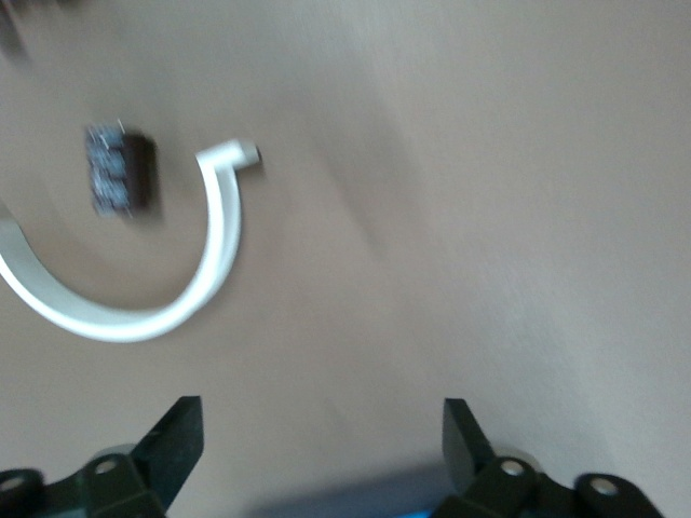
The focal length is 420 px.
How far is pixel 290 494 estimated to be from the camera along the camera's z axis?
1.000 feet

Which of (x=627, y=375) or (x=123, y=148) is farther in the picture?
(x=627, y=375)

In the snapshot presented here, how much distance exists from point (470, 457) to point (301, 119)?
0.190 m

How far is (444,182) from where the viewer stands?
0.234 meters

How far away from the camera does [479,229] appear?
0.238m

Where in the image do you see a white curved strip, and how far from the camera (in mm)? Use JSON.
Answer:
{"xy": [173, 314], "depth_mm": 252}

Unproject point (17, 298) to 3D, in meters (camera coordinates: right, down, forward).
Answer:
(-0.233, 0.025, 0.292)

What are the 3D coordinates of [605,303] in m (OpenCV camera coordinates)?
(0.148, 0.023, 0.240)

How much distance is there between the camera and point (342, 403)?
0.279 metres

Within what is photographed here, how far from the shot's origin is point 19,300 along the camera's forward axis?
29.2 cm

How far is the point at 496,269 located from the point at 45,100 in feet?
0.948

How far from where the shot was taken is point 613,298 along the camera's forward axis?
0.781ft

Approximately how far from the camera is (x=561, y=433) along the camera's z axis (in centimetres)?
26.4

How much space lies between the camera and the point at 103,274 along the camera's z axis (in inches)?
10.93

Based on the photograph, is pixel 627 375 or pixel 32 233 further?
pixel 32 233

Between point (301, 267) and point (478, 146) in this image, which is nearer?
point (478, 146)

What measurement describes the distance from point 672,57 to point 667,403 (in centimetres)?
19.4

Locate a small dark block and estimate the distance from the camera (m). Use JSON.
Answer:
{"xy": [118, 171], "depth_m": 0.228}

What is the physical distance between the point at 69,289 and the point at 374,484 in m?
0.250
